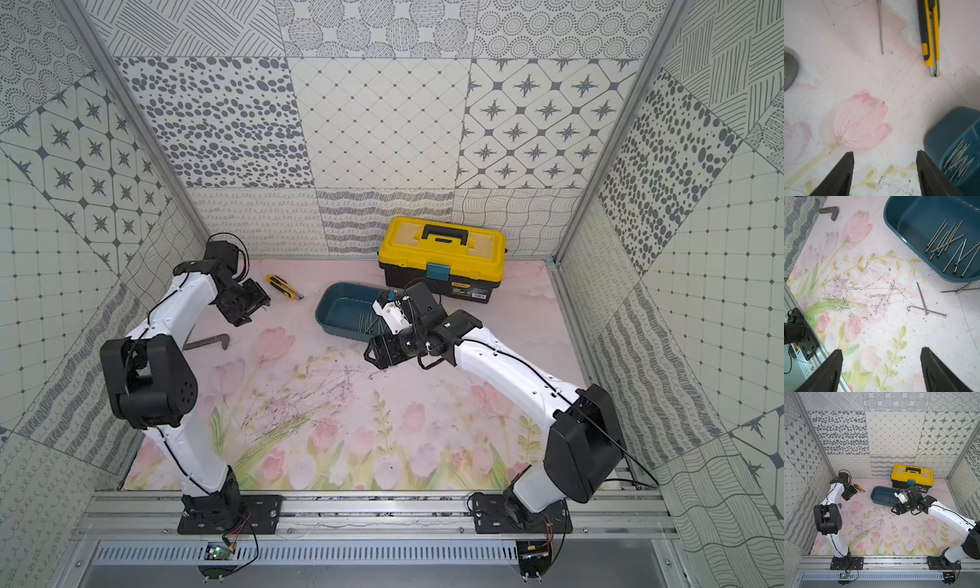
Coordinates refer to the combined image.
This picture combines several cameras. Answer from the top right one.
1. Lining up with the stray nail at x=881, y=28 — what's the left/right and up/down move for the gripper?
Left by 0.6 centimeters, then up by 9.8 centimeters
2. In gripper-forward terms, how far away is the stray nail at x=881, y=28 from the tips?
13.9 centimeters
